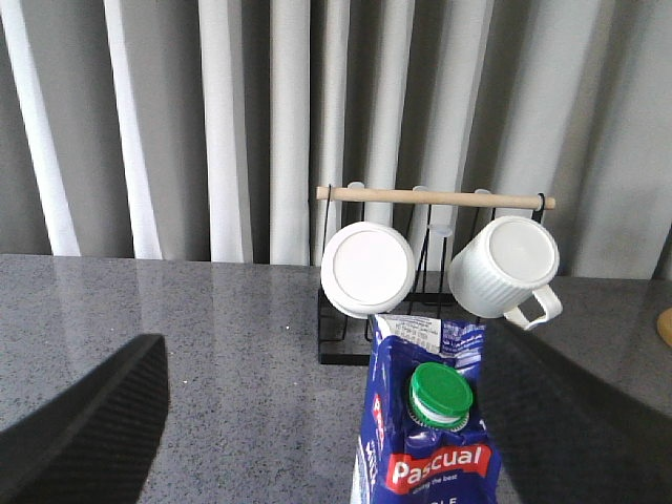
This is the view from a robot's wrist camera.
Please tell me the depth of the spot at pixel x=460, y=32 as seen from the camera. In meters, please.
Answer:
0.581 m
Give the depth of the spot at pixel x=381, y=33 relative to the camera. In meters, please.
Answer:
0.589 m
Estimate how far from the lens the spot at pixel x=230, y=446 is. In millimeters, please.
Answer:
448 mm
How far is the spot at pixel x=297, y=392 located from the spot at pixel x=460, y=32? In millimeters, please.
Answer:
427 mm
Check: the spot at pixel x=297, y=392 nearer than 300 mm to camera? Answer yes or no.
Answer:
no
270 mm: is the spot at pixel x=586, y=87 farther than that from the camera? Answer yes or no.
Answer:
yes
